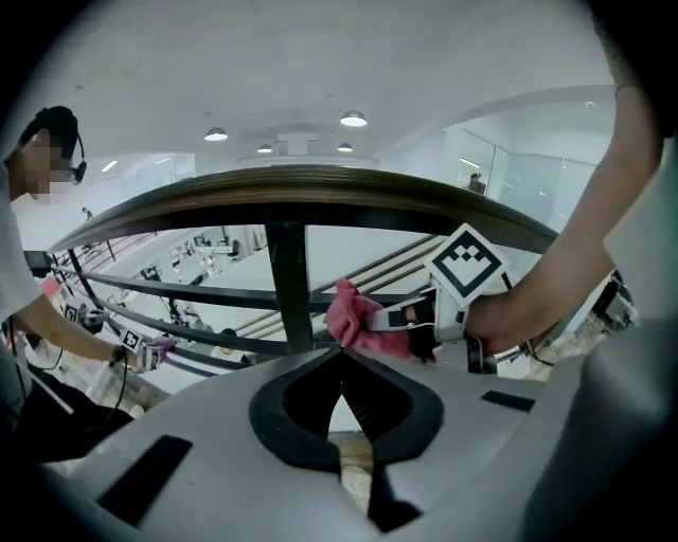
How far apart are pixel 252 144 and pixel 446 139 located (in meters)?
6.804

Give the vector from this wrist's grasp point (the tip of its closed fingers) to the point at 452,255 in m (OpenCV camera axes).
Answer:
(0.110, -0.069, 0.040)

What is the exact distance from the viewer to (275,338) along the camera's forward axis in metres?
2.709

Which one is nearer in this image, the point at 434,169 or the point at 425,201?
the point at 425,201

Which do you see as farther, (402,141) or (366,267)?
(402,141)

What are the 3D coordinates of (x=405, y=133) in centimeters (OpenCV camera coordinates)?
(150.8, -324.7, 296.6)

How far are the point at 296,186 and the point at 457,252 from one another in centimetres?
21.9

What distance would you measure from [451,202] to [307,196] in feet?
0.744

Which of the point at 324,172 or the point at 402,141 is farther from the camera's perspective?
the point at 402,141

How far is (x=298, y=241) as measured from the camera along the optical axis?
25.5 centimetres

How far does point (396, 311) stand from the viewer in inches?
7.55

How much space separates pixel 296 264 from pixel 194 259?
21.200 ft

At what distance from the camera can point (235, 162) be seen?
17.402 feet

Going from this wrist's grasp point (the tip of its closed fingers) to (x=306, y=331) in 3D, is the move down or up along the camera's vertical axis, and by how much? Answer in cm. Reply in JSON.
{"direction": "down", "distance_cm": 9.4}

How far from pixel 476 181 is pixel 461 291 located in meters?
2.243

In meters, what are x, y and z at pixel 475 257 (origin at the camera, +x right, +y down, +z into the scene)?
(0.137, -0.013, 0.136)

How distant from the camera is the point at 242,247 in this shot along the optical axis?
306.57 inches

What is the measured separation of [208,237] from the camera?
7.535 metres

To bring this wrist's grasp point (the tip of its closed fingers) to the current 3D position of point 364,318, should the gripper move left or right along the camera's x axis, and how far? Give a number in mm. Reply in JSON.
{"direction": "right", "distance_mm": 27}

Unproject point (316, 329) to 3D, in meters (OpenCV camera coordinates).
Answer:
(-0.427, 1.005, 2.606)

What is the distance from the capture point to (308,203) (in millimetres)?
223

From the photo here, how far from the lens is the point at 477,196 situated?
0.212 m

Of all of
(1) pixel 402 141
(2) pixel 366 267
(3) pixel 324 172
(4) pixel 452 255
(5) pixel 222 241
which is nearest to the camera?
(4) pixel 452 255

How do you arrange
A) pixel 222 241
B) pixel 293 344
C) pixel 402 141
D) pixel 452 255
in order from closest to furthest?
pixel 452 255 < pixel 293 344 < pixel 402 141 < pixel 222 241

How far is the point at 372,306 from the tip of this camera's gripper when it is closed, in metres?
0.132

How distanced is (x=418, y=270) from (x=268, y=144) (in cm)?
701.0

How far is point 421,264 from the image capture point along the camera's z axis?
201.4 centimetres
